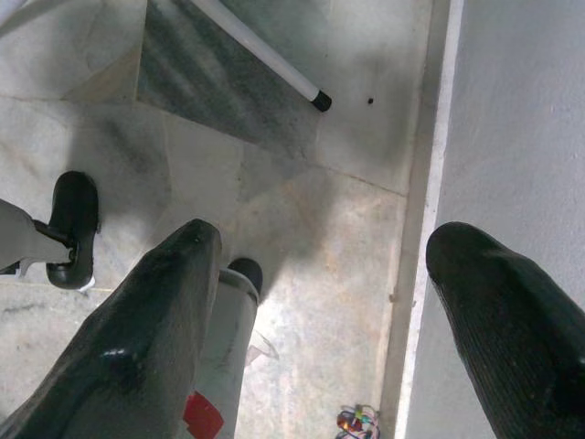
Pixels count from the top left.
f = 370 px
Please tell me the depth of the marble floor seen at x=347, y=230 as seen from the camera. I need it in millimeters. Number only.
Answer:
645
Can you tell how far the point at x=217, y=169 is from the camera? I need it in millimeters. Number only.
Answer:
634
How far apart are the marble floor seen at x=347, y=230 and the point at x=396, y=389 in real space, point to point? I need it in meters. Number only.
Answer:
0.261
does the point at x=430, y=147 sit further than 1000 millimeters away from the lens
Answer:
Nope.
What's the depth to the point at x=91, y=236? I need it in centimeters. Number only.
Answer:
59.1
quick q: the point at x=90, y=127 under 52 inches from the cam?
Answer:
Yep.
